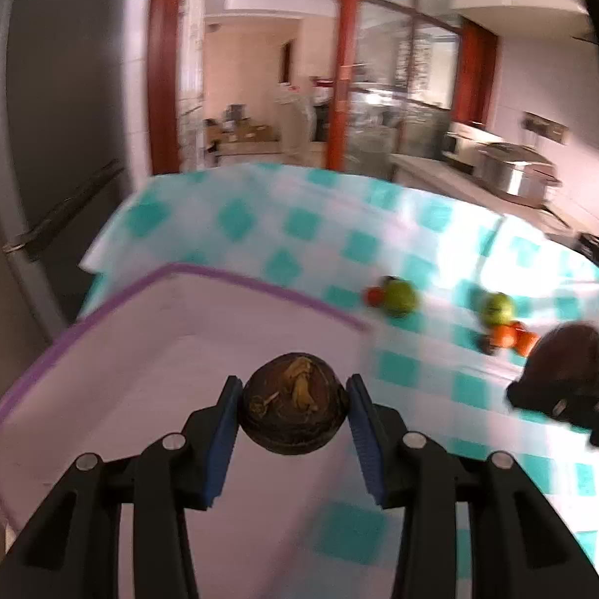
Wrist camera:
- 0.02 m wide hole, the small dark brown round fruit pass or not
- No
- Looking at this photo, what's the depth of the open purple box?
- 0.342 m
